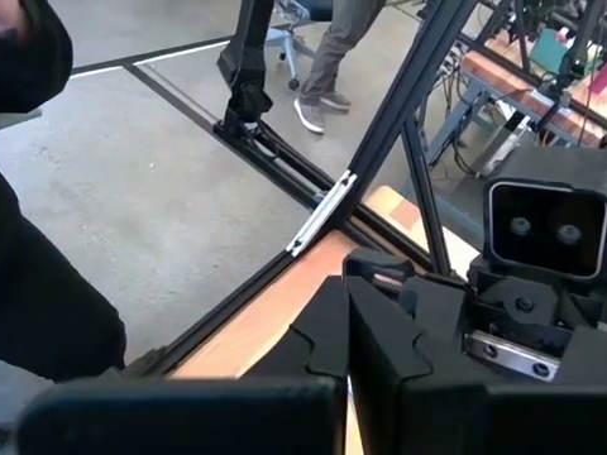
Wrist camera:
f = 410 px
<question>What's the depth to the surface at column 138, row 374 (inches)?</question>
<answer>~16.1 inches</answer>
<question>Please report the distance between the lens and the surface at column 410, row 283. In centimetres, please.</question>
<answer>~18.5 centimetres</answer>
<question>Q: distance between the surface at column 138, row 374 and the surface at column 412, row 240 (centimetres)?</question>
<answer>~48.6 centimetres</answer>
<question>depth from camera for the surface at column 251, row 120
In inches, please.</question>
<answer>~28.6 inches</answer>
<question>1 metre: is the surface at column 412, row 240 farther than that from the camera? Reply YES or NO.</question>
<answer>NO</answer>
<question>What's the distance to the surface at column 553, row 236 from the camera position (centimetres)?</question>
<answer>~16.7 centimetres</answer>
